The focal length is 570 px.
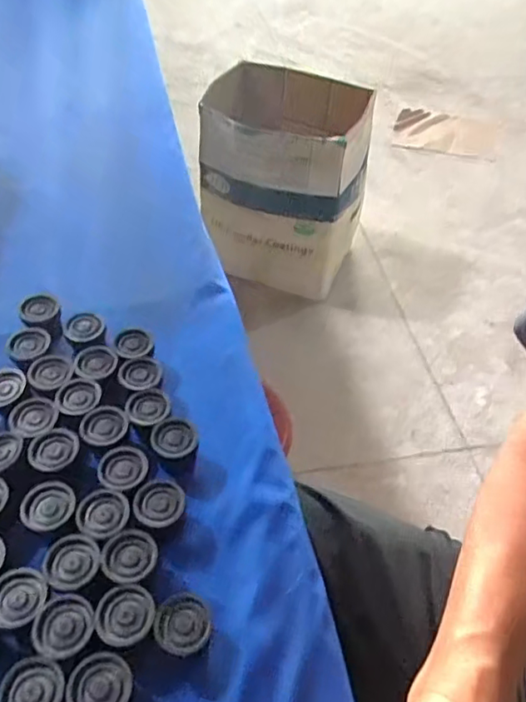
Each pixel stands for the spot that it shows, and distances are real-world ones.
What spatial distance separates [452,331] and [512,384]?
0.20 metres

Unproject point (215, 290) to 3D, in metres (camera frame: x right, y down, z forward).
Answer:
(-0.048, -0.062, 0.578)

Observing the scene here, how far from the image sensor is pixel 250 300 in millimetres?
1503

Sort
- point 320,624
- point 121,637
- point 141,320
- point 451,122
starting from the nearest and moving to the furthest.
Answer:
point 121,637 → point 320,624 → point 141,320 → point 451,122

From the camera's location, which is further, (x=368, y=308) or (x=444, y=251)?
(x=444, y=251)

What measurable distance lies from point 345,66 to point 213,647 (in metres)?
2.61

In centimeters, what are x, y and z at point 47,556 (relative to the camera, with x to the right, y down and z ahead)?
(-13.9, 13.3, 36.9)

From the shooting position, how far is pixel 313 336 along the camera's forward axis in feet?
4.82

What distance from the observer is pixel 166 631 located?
0.34 meters

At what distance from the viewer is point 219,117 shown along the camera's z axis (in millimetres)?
1135

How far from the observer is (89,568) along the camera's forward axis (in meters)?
0.36

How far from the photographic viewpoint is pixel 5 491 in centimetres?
39.7

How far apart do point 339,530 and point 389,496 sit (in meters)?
0.68

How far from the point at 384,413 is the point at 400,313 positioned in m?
0.32

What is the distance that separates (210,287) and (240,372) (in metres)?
0.11

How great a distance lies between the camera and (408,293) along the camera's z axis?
1.55 meters

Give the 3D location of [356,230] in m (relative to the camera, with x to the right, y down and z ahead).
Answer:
(0.260, -0.335, 1.573)

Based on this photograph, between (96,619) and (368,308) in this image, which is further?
(368,308)

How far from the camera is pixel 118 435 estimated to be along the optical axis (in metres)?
0.43

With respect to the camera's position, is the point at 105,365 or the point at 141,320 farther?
the point at 141,320

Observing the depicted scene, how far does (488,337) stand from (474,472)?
42.1 cm

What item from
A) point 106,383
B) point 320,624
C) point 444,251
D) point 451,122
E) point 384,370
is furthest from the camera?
point 451,122

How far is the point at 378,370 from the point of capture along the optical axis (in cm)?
141.8
